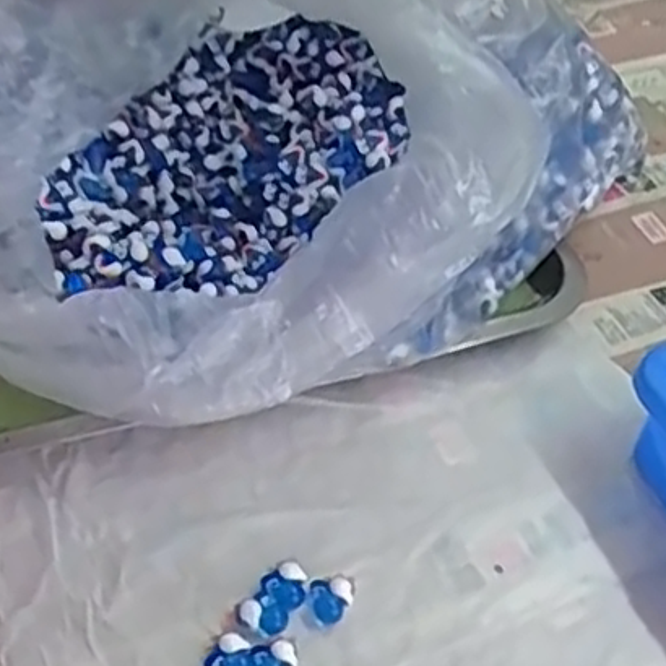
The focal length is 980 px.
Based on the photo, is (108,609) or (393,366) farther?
(393,366)

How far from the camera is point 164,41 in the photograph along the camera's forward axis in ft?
1.788

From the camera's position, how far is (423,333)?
0.449m

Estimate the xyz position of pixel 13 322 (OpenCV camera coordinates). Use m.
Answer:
(-0.128, -0.004, 0.396)

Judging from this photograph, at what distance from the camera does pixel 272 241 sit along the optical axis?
0.498m

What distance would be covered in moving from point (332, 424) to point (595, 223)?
0.218 meters

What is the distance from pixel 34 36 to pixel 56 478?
0.207 m

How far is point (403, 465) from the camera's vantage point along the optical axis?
1.428 ft

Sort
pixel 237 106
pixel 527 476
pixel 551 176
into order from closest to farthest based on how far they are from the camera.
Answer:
1. pixel 527 476
2. pixel 551 176
3. pixel 237 106

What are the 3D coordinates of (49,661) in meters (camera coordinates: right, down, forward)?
(-0.105, 0.122, 0.354)

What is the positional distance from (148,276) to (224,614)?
5.98 inches

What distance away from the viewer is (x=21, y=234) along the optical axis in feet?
1.446

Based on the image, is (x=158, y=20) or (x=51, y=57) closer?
(x=51, y=57)

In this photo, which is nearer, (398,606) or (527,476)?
(398,606)

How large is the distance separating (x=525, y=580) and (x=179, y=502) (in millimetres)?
148

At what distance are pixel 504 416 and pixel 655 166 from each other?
9.23 inches

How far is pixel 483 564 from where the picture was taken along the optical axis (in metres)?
0.406

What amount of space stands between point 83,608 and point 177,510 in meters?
0.057

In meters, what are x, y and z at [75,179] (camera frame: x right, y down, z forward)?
(-0.122, -0.072, 0.473)

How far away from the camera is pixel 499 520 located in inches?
16.54

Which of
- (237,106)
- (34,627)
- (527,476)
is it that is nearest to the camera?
(34,627)

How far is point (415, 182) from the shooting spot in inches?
14.38

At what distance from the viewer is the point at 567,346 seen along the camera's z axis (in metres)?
0.499
